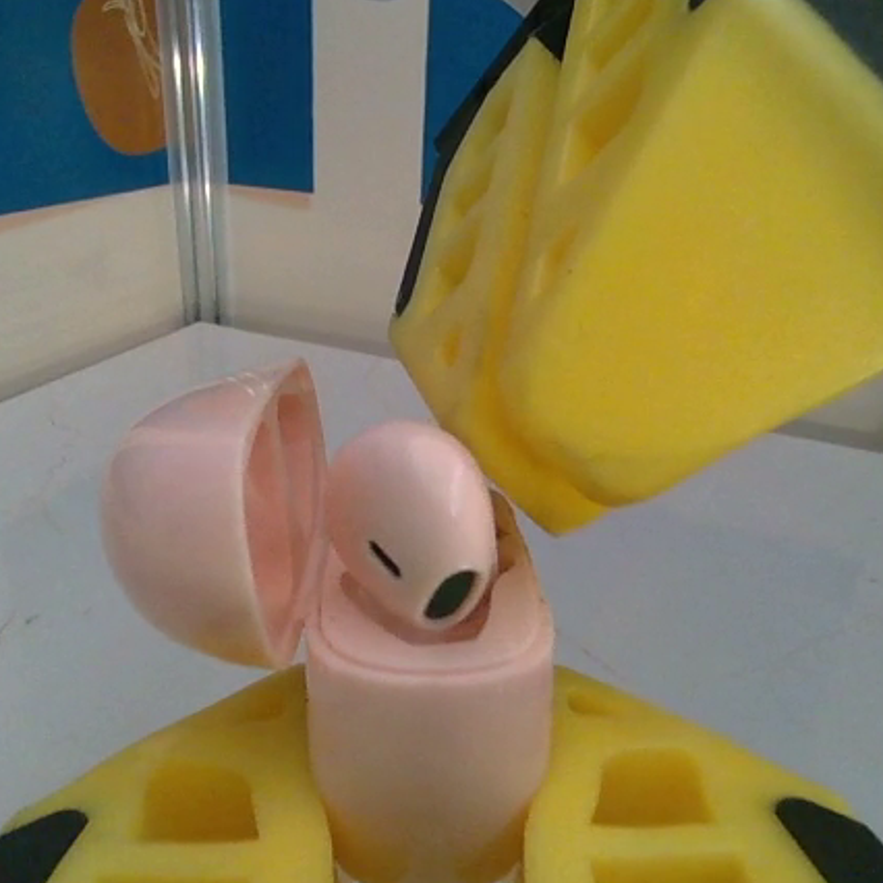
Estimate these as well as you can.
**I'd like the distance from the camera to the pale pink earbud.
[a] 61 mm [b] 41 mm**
[a]

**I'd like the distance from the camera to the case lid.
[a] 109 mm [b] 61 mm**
[b]

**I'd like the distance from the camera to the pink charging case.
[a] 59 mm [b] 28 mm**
[a]

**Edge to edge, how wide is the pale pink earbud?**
14 mm

